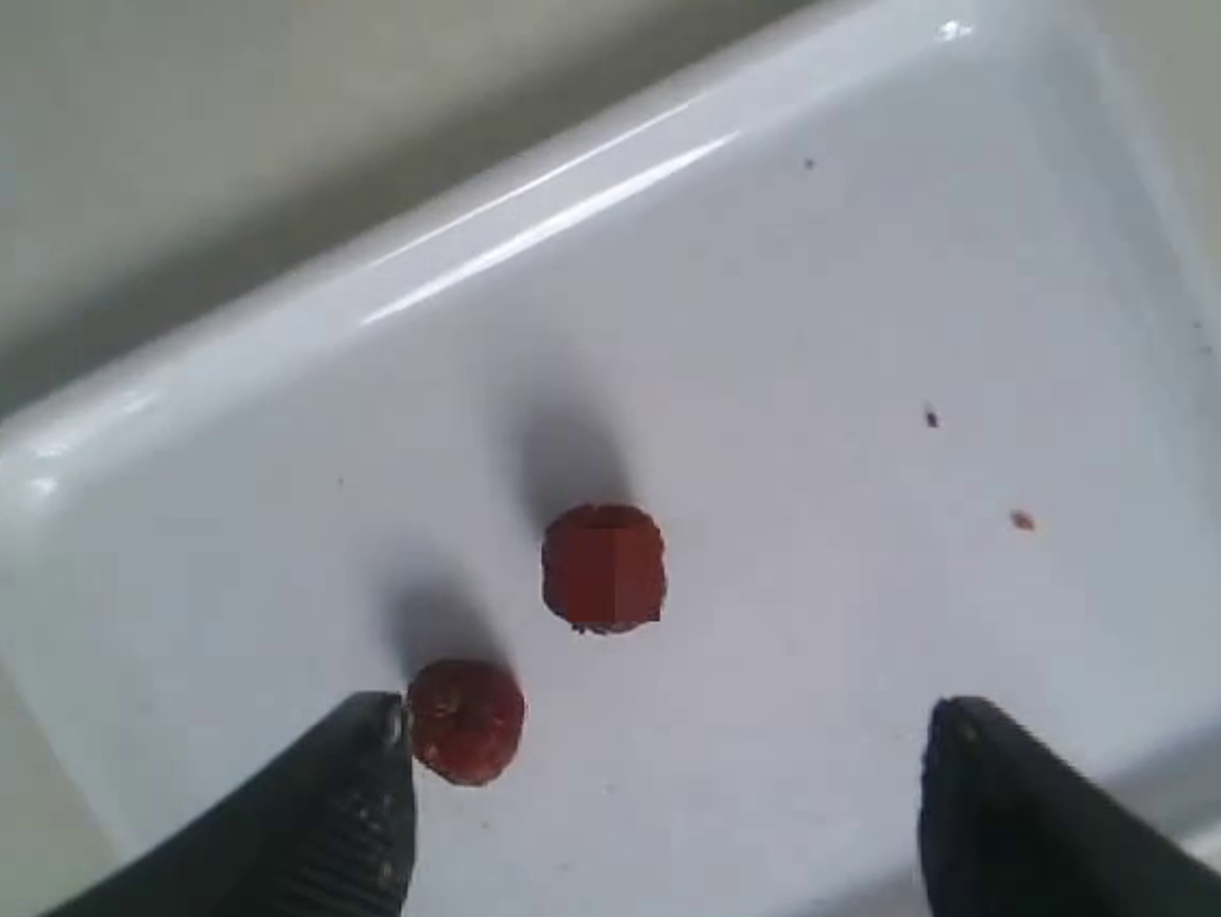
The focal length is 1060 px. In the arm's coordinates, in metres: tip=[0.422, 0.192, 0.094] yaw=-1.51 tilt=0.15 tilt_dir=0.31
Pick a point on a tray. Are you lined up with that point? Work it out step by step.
Tray: pixel (859, 300)
Going straight down, the gripper lands at: (676, 516)
Gap right in the picture ≈ 0.037 m
Gap up in the picture ≈ 0.047 m
Picture right, in the arm's axes = (cos(yaw), sin(yaw)) = (cos(-1.51), sin(-1.51)) = (0.061, -0.998)
Picture up, in the arm's axes = (-sin(yaw), cos(yaw)) = (0.998, 0.061)
Move = gap right * picture right + gap up * picture up = 0.037 * (0.061, -0.998) + 0.047 * (0.998, 0.061) = (0.049, -0.034) m
Goal = tip + move = (0.422, 0.192) + (0.049, -0.034) = (0.471, 0.158) m
Distance to move = sqrt(0.049^2 + (-0.034)^2) = 0.060 m
Lined up (within 0.02 m)? 0.060 >= 0.02, so no
